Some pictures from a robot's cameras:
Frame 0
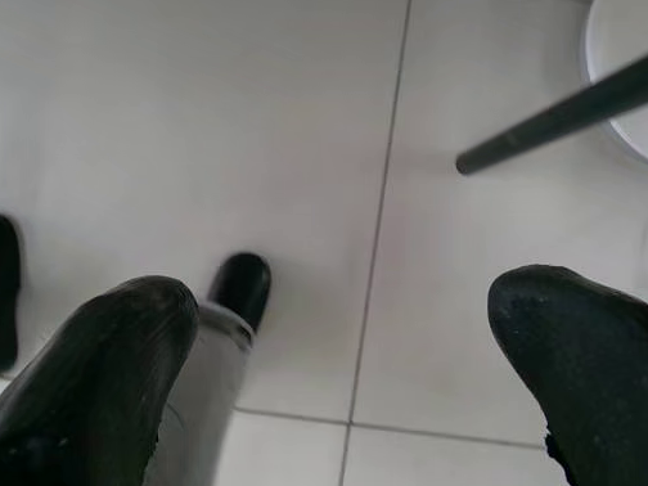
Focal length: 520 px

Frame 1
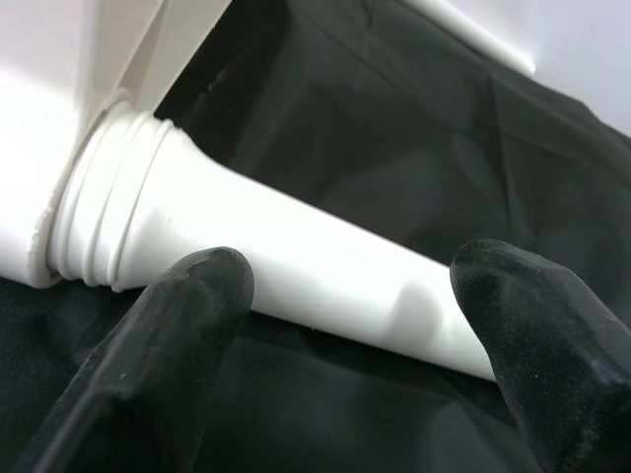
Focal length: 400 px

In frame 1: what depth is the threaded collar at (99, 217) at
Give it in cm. 8.5 centimetres
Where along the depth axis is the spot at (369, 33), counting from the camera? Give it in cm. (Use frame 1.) 35.3 centimetres
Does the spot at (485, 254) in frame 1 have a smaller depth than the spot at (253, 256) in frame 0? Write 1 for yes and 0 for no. 1
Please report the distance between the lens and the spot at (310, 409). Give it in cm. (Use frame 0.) 61.4 centimetres
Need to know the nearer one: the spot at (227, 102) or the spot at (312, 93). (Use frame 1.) The spot at (227, 102)
